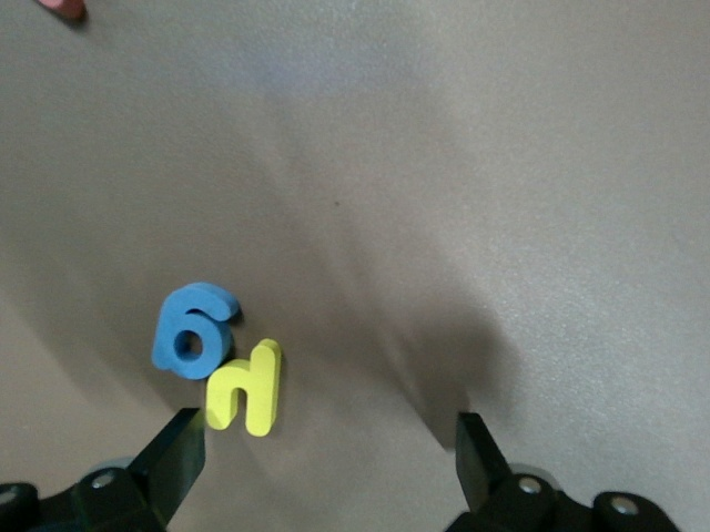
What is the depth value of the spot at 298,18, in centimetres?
The distance from the camera to the spot at 298,18 is 12.4 centimetres.
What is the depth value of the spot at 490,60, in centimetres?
The distance from the camera to the spot at 490,60 is 12.2 centimetres.
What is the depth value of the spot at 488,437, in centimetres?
The distance from the camera to the spot at 488,437 is 12.9 centimetres.
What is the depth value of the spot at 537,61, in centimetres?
The distance from the camera to the spot at 537,61 is 12.1 centimetres.
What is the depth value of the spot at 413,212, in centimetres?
The distance from the camera to the spot at 413,212 is 13.3 centimetres.
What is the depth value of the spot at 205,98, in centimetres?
The distance from the camera to the spot at 205,98 is 13.2 centimetres.
